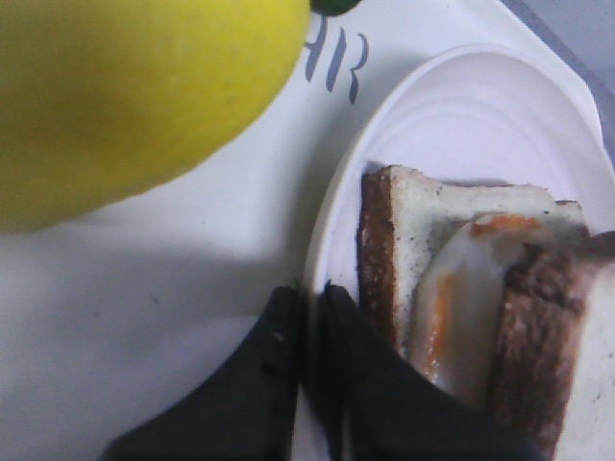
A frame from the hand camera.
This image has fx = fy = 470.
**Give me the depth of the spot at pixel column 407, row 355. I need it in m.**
0.147m.

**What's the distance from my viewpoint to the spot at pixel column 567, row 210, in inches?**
7.6in.

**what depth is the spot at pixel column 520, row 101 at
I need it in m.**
0.202m.

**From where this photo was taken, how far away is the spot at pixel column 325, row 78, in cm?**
16.8cm.

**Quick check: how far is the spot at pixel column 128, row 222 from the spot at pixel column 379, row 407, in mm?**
76mm.

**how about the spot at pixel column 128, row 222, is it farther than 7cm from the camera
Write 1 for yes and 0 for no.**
1

